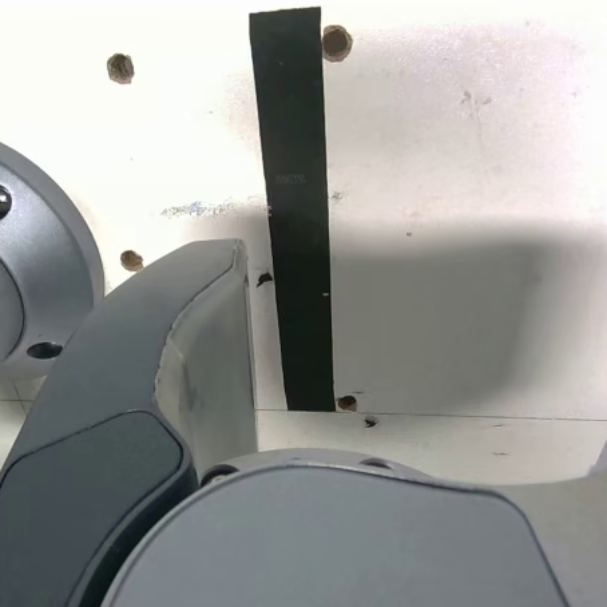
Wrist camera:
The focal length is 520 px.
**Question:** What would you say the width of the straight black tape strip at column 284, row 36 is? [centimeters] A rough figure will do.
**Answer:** The straight black tape strip at column 284, row 36: about 2 centimeters.

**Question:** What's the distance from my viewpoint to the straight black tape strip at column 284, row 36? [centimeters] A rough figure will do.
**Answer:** Approximately 15 centimeters.

